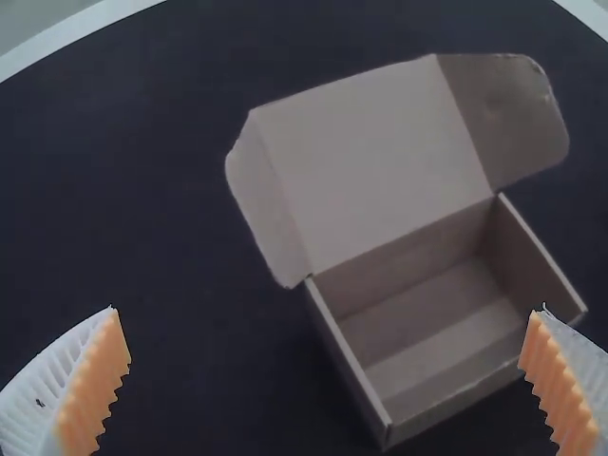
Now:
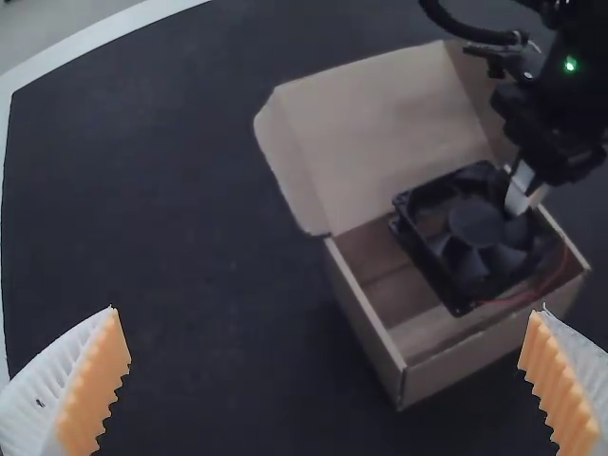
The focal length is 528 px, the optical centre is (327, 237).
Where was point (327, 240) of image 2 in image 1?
[307, 281]
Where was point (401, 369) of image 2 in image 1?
[386, 424]
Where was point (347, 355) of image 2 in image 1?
[328, 394]
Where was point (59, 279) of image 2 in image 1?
[30, 302]
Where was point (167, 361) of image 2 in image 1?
[142, 395]
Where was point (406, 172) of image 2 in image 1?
[393, 204]
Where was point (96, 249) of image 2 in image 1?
[66, 270]
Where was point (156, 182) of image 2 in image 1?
[127, 197]
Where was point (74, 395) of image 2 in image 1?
on the gripper
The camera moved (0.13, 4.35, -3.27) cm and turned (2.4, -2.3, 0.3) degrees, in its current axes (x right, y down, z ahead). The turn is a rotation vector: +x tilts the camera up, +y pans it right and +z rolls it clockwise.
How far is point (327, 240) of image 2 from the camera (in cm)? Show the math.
Match in image 1: (307, 281)
Lens distortion: small
Corrected for the turn = (307, 281) rotated by (-2.4, 2.3, -0.3) degrees = (328, 303)
Disparity in y = 303 - 240 = 63 px
Pixels from centre = 303 - 237 = 66 px
Depth = (focal length * move down - pixels from centre * move ahead) / disparity = (528 * 4.35 - 66 * (-3.27)) / 63 = (2296.8 - (-215.82)) / 63 = 2512.62 / 63 = 39.9 cm
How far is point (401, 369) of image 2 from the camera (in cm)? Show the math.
Match in image 1: (386, 424)
Lens distortion: too large to triangulate
Depth by eye: about 33.6 cm
